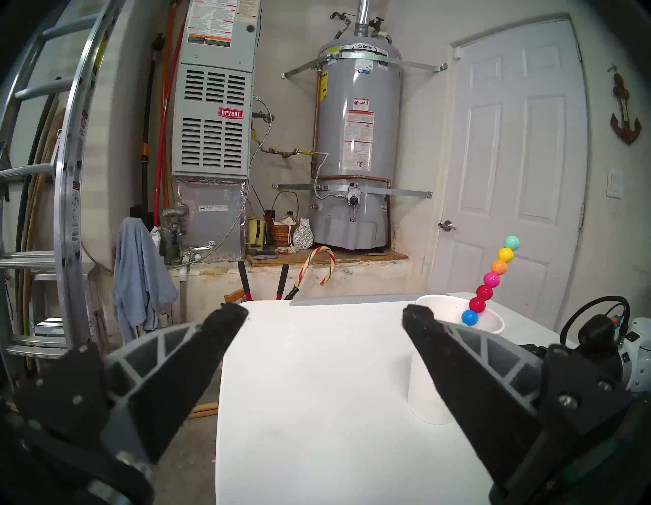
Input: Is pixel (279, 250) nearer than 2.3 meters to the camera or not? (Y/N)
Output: Y
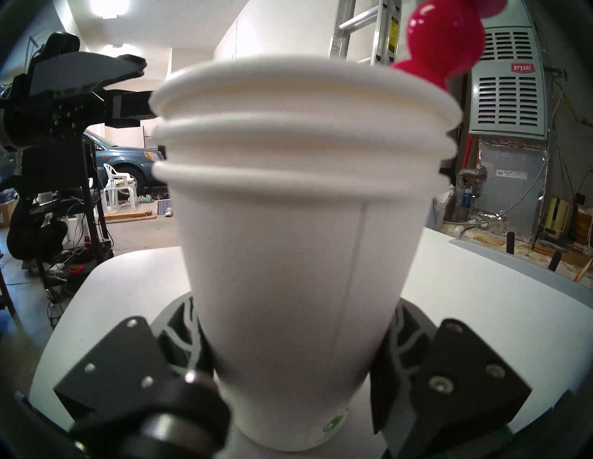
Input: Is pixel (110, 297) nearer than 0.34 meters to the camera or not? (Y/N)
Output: Y
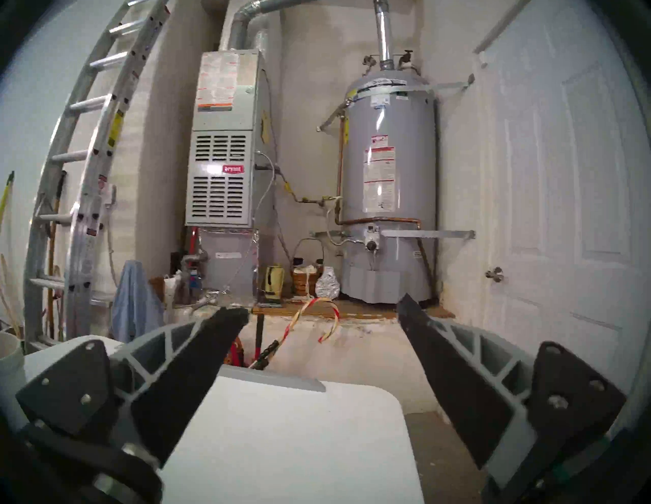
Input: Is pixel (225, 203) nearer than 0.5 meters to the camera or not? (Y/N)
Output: N
